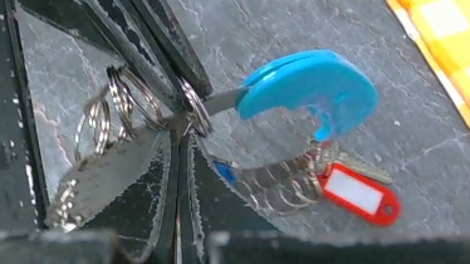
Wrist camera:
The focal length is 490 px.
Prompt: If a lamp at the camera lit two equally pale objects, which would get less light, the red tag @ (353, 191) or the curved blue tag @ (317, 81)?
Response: the red tag

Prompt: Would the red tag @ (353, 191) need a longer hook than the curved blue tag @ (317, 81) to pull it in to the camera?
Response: yes

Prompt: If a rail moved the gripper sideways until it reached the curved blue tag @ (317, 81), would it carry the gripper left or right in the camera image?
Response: right

